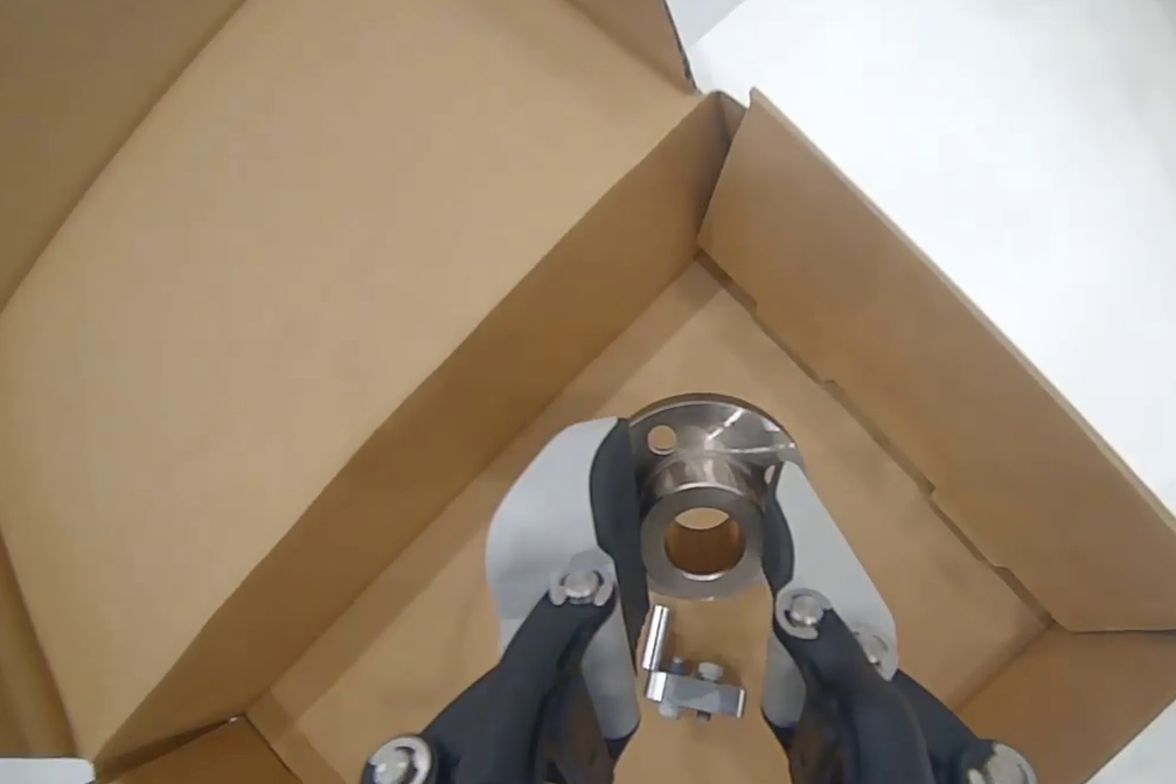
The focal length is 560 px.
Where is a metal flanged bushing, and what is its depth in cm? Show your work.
Pixel: (709, 456)
Endpoints: (711, 395), (729, 594)
Apparent size = sqrt((729 - 711)**2 + (594 - 395)**2) = 200 px
True size ~ 5.1 cm
Distance from the camera = focal length * true size / apparent size = 560 * 5.1 / 200 = 14.3 cm
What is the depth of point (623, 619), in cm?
10.1
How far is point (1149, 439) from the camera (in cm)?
20.9
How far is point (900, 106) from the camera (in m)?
0.212
